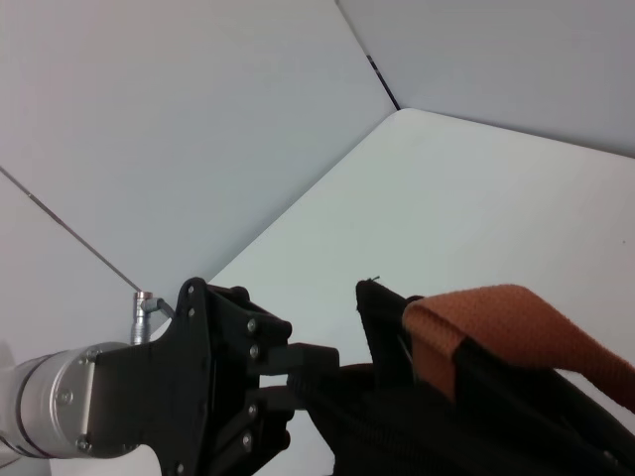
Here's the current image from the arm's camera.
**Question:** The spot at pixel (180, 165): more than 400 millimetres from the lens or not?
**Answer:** yes

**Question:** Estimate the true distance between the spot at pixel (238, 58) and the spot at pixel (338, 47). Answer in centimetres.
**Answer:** roughly 13.0 centimetres

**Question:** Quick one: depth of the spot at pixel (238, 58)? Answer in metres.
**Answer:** Roughly 0.683 metres.

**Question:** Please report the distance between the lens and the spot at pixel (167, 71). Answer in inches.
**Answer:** That's 25.6 inches.

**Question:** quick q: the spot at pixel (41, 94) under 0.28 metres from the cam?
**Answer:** no

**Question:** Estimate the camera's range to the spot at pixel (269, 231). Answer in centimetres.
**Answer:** Close to 73.3 centimetres.

